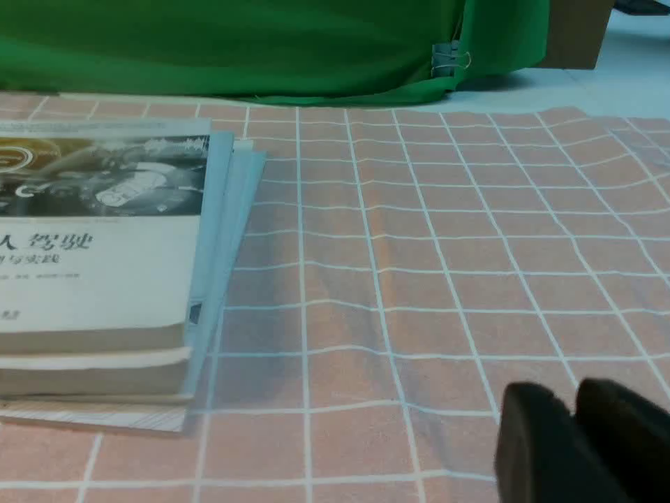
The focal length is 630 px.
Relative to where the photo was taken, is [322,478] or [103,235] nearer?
[322,478]

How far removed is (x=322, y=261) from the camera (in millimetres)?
396

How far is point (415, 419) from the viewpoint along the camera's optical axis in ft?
0.96

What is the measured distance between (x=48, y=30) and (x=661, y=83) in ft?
2.01

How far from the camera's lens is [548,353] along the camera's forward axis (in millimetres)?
332

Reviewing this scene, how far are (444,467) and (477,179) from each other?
275 millimetres

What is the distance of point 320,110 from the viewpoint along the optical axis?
0.60 meters

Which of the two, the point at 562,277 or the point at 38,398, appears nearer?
the point at 38,398

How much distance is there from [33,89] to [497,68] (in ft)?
1.48

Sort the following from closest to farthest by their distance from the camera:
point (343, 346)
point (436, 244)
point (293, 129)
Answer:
point (343, 346) < point (436, 244) < point (293, 129)

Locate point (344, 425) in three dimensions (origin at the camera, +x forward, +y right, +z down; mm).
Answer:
(289, 4, 79)

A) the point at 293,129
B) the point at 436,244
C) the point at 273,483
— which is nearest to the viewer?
the point at 273,483

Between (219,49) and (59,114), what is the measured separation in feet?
0.52

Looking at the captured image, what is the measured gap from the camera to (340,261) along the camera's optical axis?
397mm

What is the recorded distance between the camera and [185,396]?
0.29 metres

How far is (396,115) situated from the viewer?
596 mm

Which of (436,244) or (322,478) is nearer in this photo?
(322,478)

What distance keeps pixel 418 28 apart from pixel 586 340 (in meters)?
0.36

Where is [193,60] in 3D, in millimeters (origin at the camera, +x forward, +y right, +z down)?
(604, -134, -181)

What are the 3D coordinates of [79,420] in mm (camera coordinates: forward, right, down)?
(283, -114, 76)

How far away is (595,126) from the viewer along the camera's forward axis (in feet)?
1.89

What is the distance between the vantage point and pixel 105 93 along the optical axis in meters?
0.62

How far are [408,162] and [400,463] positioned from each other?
29.7cm
